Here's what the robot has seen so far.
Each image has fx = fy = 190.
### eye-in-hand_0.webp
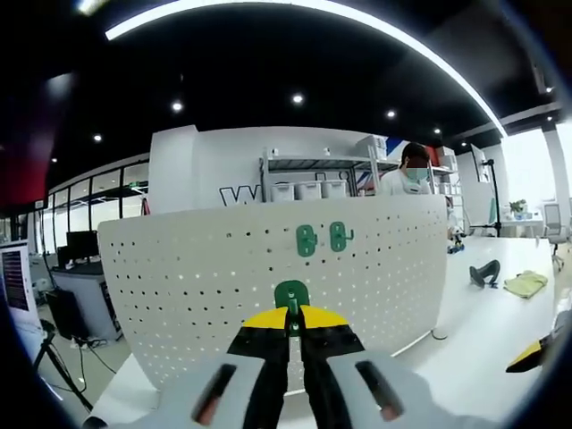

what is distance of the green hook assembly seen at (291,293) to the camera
~12.5 cm
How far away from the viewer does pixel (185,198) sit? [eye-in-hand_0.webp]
~219.4 cm
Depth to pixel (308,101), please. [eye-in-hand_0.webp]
~251.2 cm
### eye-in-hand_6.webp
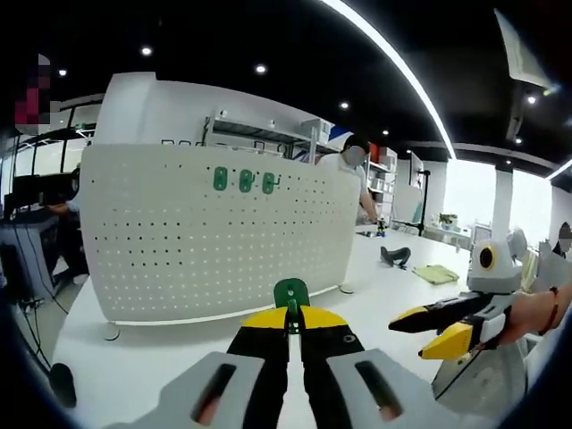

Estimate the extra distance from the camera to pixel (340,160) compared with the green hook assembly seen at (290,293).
~153.9 cm
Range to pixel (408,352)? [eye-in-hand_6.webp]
~28.0 cm
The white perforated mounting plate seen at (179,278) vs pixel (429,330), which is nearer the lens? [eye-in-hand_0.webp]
The white perforated mounting plate seen at (179,278)
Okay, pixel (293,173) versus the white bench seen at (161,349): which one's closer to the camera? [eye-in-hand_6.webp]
The white bench seen at (161,349)
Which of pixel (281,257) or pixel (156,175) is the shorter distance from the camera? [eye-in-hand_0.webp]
Pixel (281,257)
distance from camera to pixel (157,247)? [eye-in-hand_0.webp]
~21.7 cm
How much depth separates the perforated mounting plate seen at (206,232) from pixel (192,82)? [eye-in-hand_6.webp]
~164.7 cm
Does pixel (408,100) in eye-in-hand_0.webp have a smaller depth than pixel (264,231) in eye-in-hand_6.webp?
No
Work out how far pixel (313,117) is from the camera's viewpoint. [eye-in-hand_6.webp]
~334.8 cm
